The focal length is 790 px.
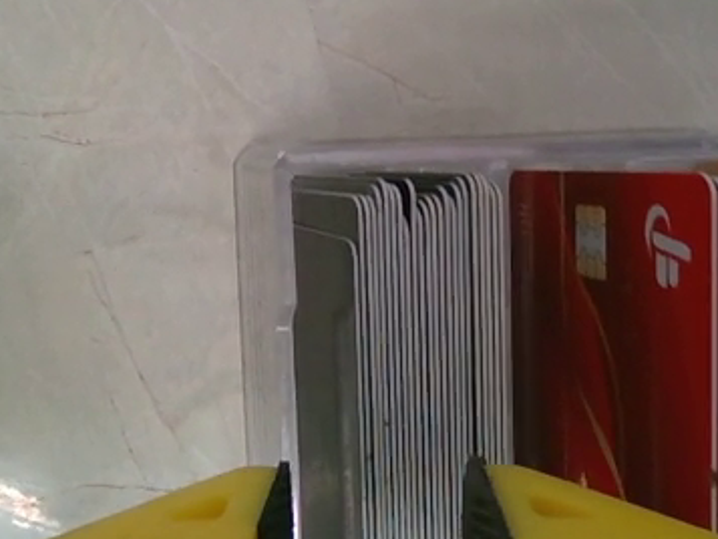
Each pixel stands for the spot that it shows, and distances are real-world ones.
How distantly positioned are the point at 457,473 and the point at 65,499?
4.28 inches

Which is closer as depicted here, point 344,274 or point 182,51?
point 344,274

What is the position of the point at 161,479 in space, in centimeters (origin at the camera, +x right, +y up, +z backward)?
(-4.4, -4.6, -17.9)

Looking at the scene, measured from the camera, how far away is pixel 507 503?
0.079 metres

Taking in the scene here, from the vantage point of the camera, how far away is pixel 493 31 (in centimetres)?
15.8

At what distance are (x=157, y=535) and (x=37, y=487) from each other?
0.404 feet

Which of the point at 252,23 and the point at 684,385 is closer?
the point at 684,385

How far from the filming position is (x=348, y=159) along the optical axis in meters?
0.164

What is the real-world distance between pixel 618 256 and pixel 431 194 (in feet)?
0.092

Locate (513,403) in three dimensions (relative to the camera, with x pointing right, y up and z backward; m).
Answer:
(0.022, -0.018, -0.112)

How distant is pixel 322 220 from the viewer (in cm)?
11.4

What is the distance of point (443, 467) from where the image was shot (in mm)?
111

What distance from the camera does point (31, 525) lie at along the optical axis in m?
0.183

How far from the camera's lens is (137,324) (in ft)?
0.571

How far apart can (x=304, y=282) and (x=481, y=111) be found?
2.49 inches

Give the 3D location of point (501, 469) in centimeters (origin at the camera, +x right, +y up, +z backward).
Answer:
(1.6, -2.2, -8.8)

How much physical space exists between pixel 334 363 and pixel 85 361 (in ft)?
0.279

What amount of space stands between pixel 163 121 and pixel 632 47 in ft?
0.323

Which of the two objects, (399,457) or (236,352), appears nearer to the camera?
(399,457)

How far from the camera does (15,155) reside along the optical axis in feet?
0.563

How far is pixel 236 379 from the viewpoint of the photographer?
0.570ft
